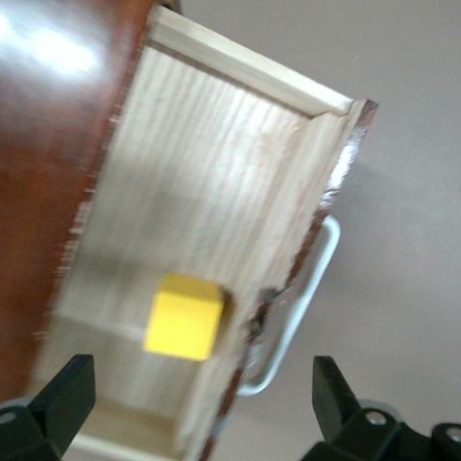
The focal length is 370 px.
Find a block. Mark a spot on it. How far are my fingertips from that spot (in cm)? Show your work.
Where the fingertips would meet: at (203, 375), depth ≈ 16.4 cm
Block: at (184, 316), depth ≈ 28.8 cm
Ahead = object depth − fingertip depth = 28.8 − 16.4 = 12.4 cm
Right of the fingertips ≈ -2.2 cm
Down from the fingertips ≈ 0.1 cm
Straight-line distance = √(ahead² + right² + down²) = √(12.4² + (-2.2)² + 0.1²) = 12.6 cm
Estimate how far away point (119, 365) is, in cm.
33.7
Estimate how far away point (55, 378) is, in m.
0.128
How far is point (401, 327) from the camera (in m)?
0.467
